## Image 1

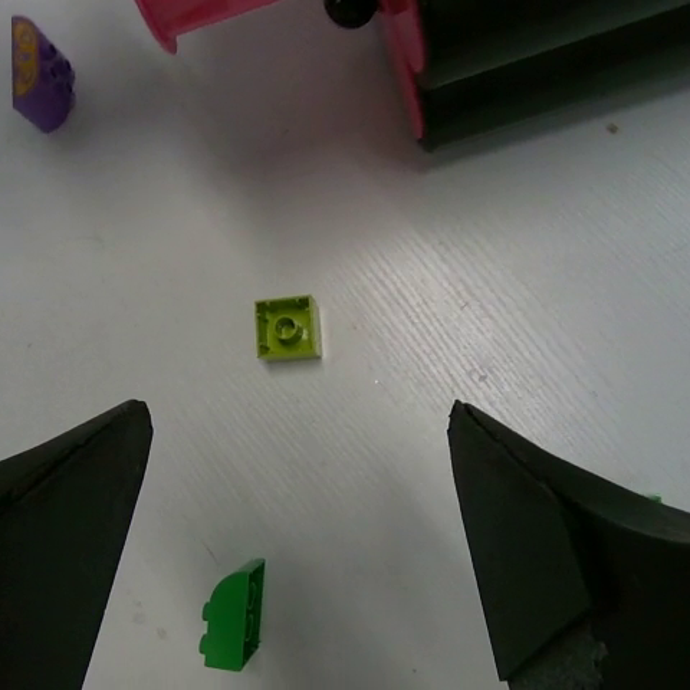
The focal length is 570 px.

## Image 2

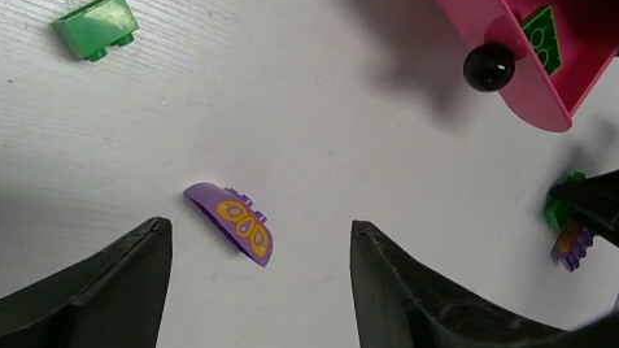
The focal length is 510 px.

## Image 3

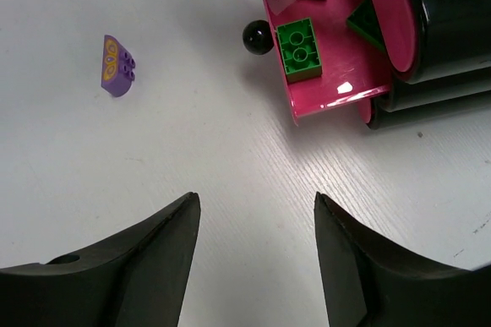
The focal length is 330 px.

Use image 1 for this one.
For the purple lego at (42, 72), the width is 4 cm.
